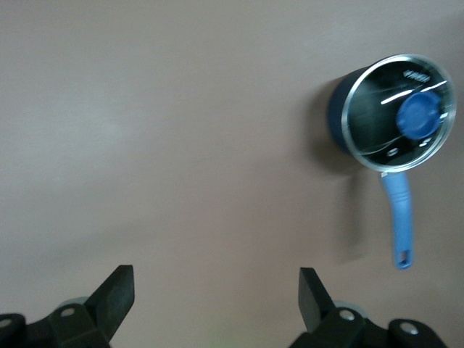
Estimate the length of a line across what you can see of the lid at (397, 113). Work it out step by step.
True size: about 17.0 cm
Edge pixels: (355, 156), (441, 69)
Apparent size = sqrt((441 - 355)^2 + (156 - 69)^2) = 122 px
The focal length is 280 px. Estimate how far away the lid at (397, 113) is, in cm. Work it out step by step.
Depth = focal length * true size / apparent size = 280 * 17.0 / 122 = 39.0 cm
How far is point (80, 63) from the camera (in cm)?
45.2
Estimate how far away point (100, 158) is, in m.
0.490
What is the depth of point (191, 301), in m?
0.567
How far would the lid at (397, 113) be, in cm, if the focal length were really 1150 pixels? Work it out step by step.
Depth = focal length * true size / apparent size = 1150 * 17.0 / 122 = 160.2 cm
